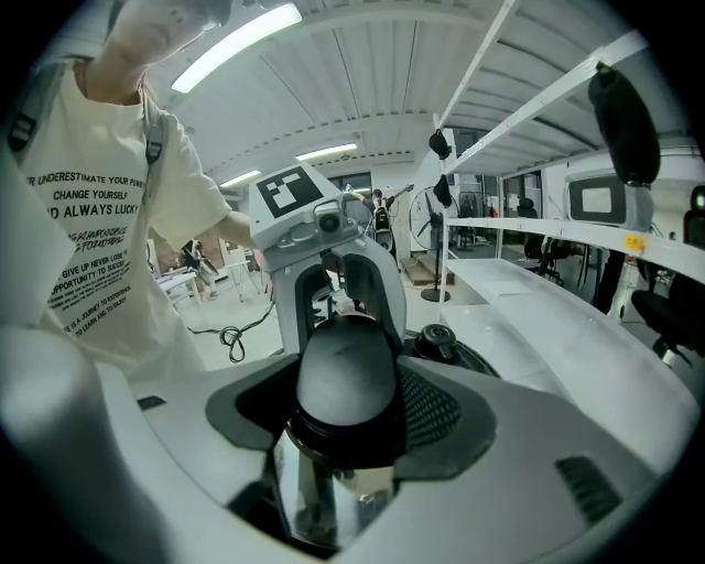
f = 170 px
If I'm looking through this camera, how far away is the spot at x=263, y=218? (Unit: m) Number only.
0.138
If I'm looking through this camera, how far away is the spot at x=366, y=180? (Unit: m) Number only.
4.389
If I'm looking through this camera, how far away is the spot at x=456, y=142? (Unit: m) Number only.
3.375
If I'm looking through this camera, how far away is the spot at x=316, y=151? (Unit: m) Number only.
2.719
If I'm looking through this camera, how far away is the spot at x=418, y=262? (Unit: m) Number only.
3.620
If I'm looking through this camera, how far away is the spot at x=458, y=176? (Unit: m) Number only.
3.681
